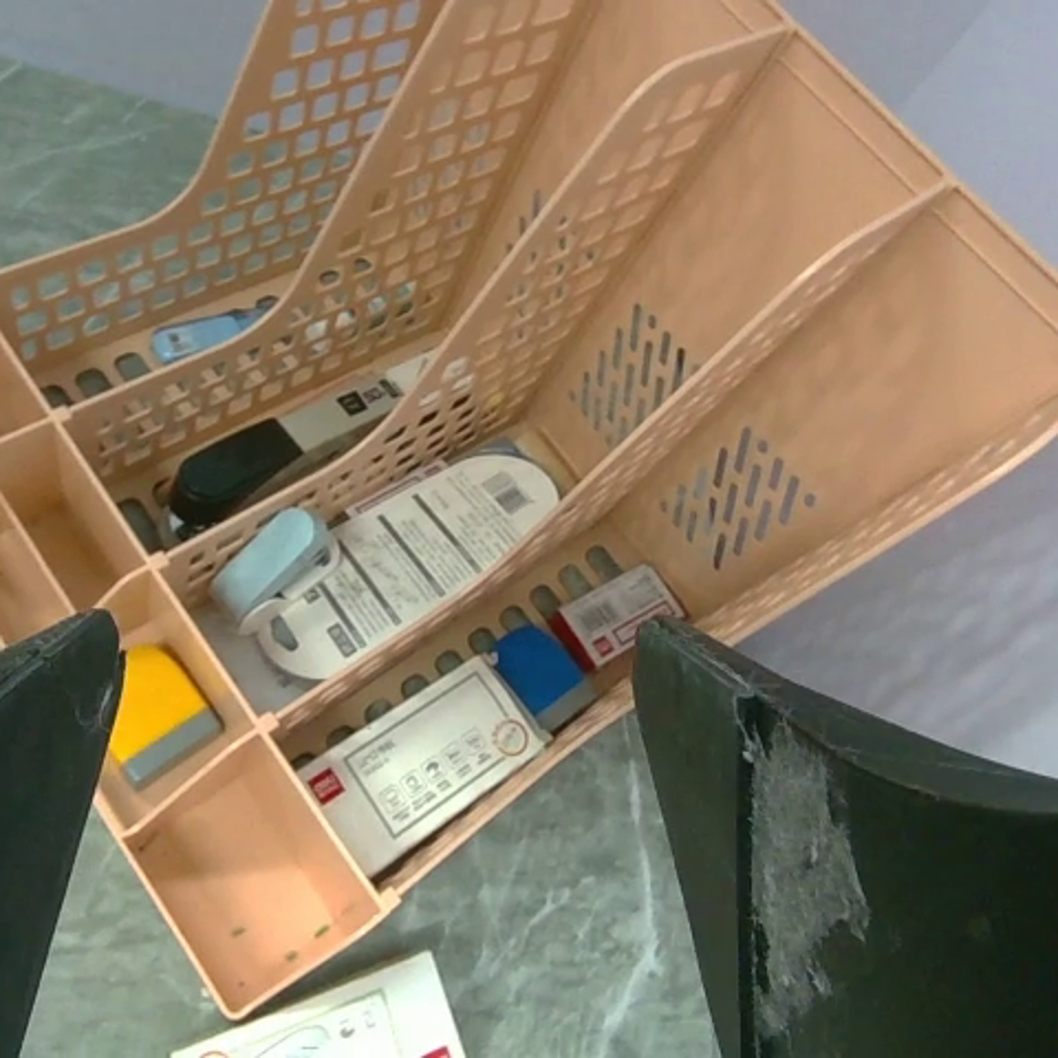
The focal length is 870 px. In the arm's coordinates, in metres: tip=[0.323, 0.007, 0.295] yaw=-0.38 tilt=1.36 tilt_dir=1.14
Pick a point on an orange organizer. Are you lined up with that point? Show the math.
Orange organizer: pixel (415, 199)
Going straight down, the gripper lands at: (248, 836)
Error right in the picture ≈ 0.041 m
Error up in the picture ≈ 0.266 m
Picture right, in the arm's axes = (cos(yaw), sin(yaw)) = (cos(-0.38), sin(-0.38)) = (0.929, -0.371)
Picture up, in the arm's axes = (-sin(yaw), cos(yaw)) = (0.371, 0.929)
Move = error right × picture right + error up × picture up = 0.041 × (0.929, -0.371) + 0.266 × (0.371, 0.929) = (0.137, 0.232) m
Target = tip + move = (0.323, 0.007) + (0.137, 0.232) = (0.460, 0.239) m
Length of the move = √(0.137² + 0.232²) = 0.269 m
Lined up (within 0.02 m)? 0.269 ≥ 0.02, so no
